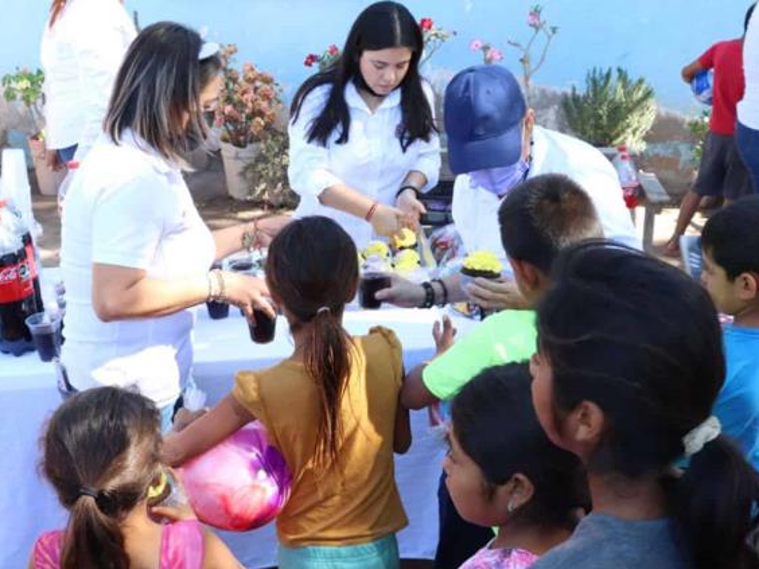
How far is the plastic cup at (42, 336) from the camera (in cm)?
292.8
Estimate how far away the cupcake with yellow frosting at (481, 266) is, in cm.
276.8
